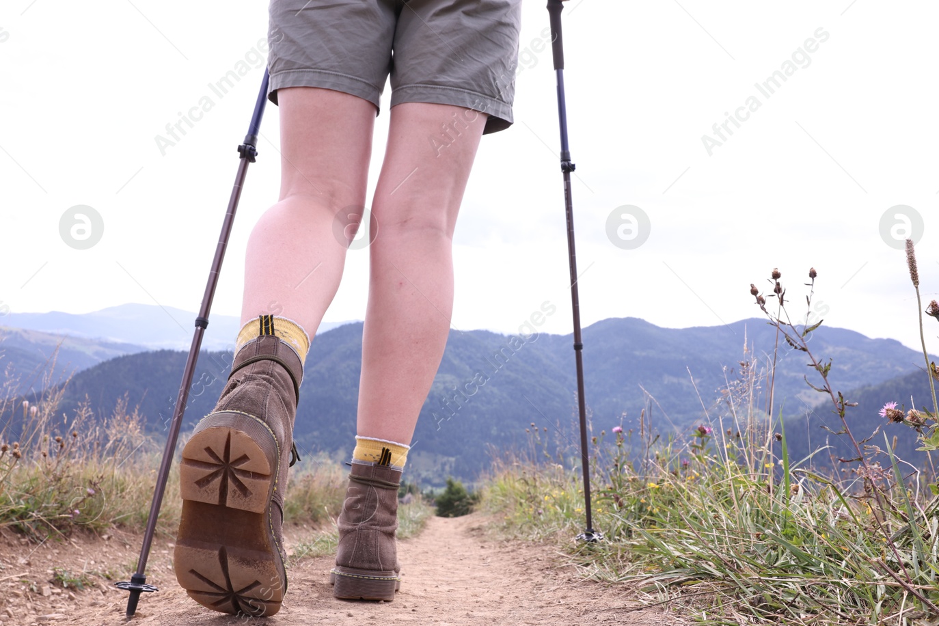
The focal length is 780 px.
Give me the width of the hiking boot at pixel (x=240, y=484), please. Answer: 11.9 cm
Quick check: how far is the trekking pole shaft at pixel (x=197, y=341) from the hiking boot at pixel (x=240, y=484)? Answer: 35.4 cm
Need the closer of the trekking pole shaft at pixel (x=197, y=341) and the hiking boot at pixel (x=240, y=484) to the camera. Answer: The hiking boot
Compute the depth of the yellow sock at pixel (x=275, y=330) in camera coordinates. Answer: 97.1 cm
